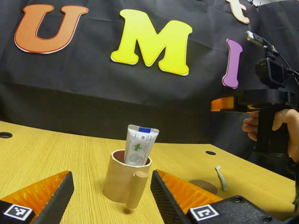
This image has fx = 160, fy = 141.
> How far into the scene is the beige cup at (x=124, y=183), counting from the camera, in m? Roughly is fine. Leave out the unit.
0.24
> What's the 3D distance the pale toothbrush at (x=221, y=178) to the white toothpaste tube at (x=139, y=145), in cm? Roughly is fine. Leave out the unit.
34
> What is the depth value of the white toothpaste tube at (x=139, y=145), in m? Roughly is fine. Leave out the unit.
0.24
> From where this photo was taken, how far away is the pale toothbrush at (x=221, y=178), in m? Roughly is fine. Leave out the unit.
0.41
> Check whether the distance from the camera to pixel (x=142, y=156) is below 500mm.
yes
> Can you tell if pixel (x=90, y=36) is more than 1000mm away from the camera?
no
